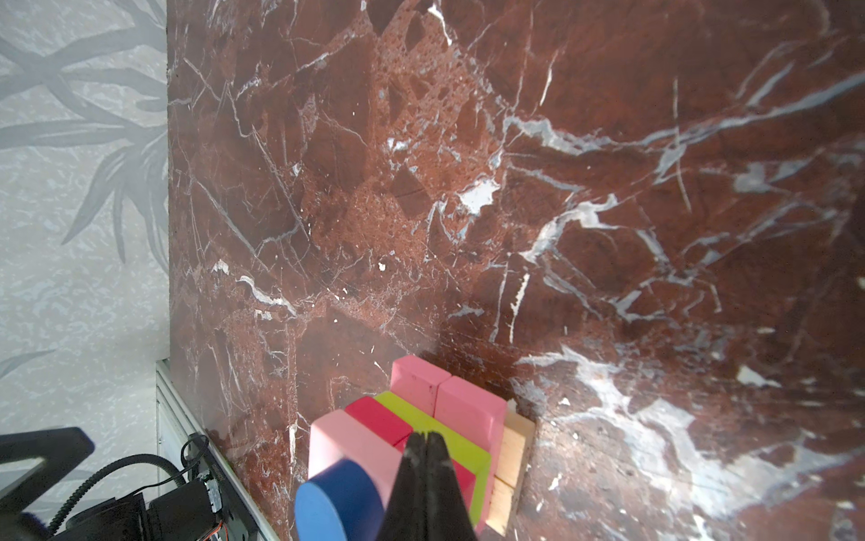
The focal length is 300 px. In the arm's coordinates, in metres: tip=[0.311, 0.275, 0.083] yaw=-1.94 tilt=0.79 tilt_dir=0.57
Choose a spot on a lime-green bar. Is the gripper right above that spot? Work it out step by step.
Lime-green bar: pixel (466, 453)
Spot straight below the gripper: (493, 390)
Error right in the picture ≈ -0.003 m
Error up in the picture ≈ -0.019 m
Picture right, in the arm's axes = (cos(yaw), sin(yaw)) = (cos(-1.94), sin(-1.94)) = (-0.361, -0.933)
Picture up, in the arm's axes = (-sin(yaw), cos(yaw)) = (0.933, -0.361)
Move = error right · picture right + error up · picture up = -0.003 · (-0.361, -0.933) + (-0.019) · (0.933, -0.361) = (-0.017, 0.010) m
Goal = tip + move = (0.311, 0.275) + (-0.017, 0.010) = (0.294, 0.285) m
Distance to move = √((-0.017)² + 0.010²) = 0.01972 m
Lined up (within 0.02 m)? 0.01972 < 0.02, so yes
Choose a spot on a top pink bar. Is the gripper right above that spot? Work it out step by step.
Top pink bar: pixel (416, 376)
Spot straight below the gripper: (493, 390)
Error right in the picture ≈ -0.036 m
Error up in the picture ≈ 0.001 m
Picture right, in the arm's axes = (cos(yaw), sin(yaw)) = (cos(-1.94), sin(-1.94)) = (-0.361, -0.933)
Picture up, in the arm's axes = (-sin(yaw), cos(yaw)) = (0.933, -0.361)
Move = error right · picture right + error up · picture up = -0.036 · (-0.361, -0.933) + 0.001 · (0.933, -0.361) = (0.014, 0.033) m
Goal = tip + move = (0.311, 0.275) + (0.014, 0.033) = (0.325, 0.308) m
Distance to move = √(0.014² + 0.033²) = 0.036 m
Lined up (within 0.02 m)? 0.036 ≥ 0.02, so no
